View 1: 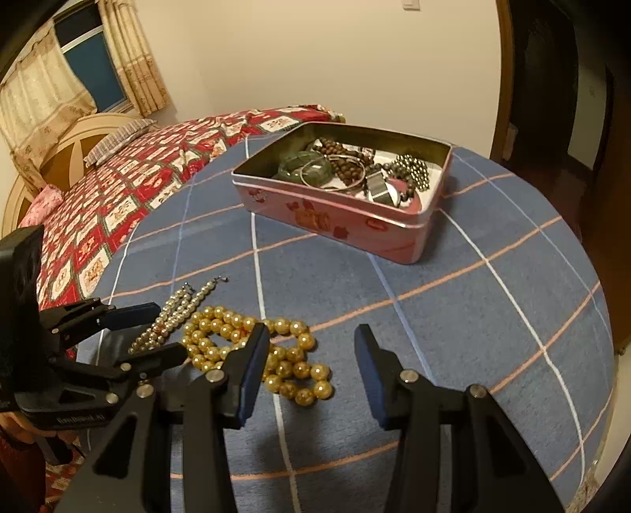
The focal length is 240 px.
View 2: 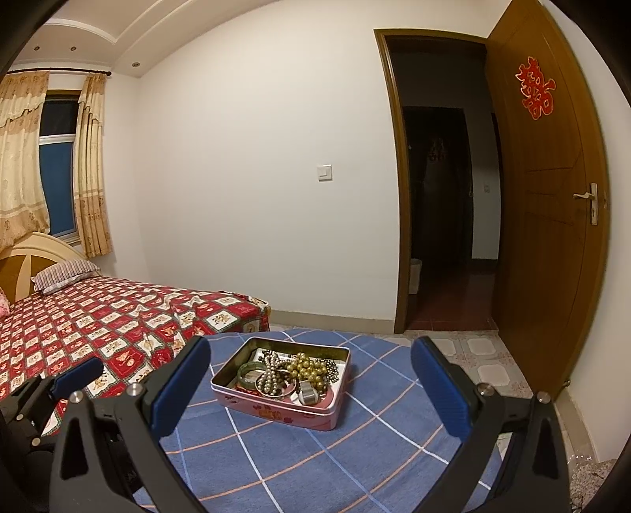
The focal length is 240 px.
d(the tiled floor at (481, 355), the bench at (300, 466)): 138.5 centimetres.
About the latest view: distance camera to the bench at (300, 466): 22.3 centimetres.
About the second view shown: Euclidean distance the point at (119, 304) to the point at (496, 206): 355.5 centimetres.
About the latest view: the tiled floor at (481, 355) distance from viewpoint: 109.6 centimetres.
